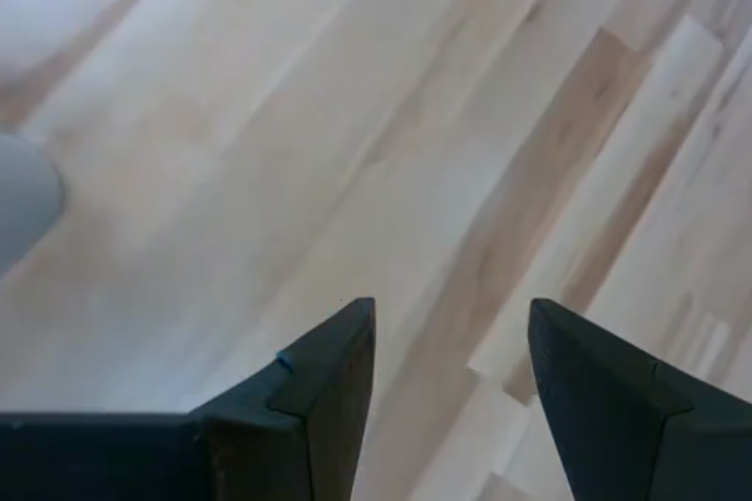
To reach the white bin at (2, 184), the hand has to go left.
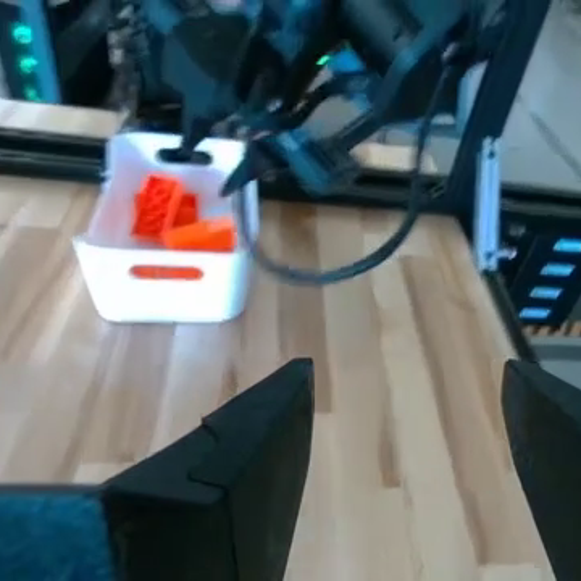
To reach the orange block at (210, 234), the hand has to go left.
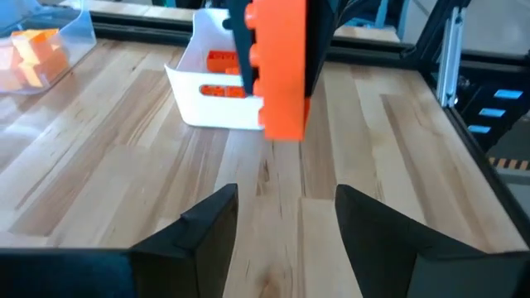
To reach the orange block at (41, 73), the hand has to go left.
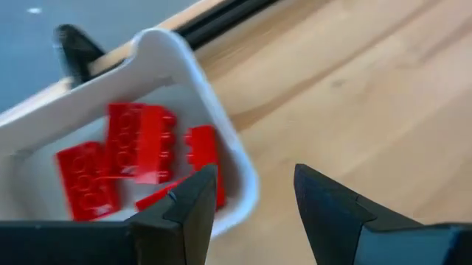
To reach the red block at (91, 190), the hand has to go left.
